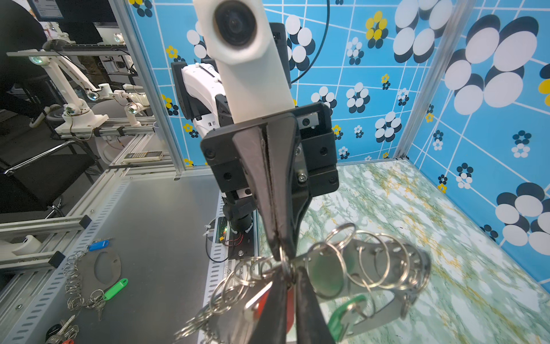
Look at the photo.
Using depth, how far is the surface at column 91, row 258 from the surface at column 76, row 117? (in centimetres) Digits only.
80.8
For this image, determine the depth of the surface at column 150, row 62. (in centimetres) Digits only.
58.9
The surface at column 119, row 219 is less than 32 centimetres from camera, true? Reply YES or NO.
NO
